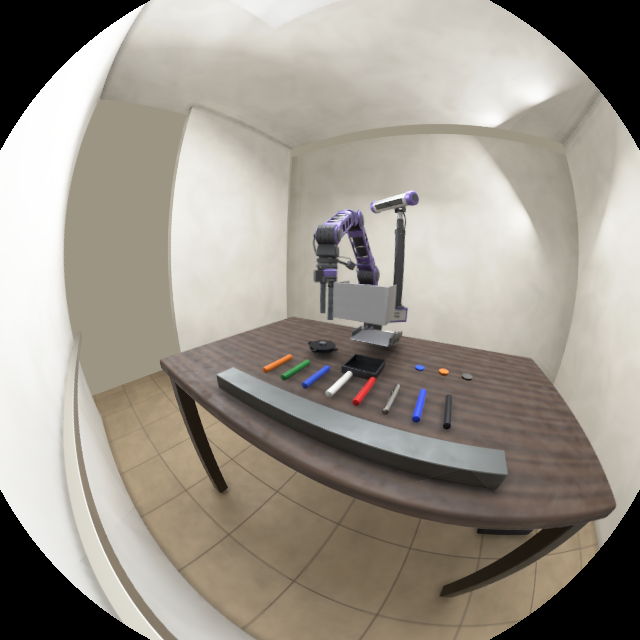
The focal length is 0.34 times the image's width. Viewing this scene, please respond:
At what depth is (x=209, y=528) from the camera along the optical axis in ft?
1.895

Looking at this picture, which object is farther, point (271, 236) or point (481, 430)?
point (271, 236)

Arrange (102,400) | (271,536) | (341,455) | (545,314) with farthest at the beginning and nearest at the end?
(545,314), (102,400), (271,536), (341,455)

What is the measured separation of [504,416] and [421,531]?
0.782 m

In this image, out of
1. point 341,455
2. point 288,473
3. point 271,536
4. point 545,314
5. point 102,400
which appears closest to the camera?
point 341,455

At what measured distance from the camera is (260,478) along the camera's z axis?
37.18 inches

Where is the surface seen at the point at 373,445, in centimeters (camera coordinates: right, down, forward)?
(8.4, 19.7, 29.6)

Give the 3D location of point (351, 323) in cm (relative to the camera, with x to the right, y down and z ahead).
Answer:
(37.7, 4.2, 259.2)

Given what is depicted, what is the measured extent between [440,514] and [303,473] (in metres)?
0.233

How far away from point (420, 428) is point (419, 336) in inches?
79.22

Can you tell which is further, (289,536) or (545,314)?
(545,314)

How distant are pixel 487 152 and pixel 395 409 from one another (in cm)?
264.0

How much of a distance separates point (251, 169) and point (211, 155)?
0.506 m

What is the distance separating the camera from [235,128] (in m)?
1.481

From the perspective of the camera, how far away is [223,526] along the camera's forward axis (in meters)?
0.610

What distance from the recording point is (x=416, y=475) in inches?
10.34

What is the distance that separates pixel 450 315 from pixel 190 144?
2.939m

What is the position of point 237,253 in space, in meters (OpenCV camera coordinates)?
(-0.801, -0.646, 1.949)

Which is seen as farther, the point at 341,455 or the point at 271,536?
the point at 271,536

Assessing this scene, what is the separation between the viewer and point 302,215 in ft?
8.616

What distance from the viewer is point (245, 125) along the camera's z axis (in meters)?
1.553

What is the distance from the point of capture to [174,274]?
1435 mm

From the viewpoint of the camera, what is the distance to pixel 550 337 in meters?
1.353
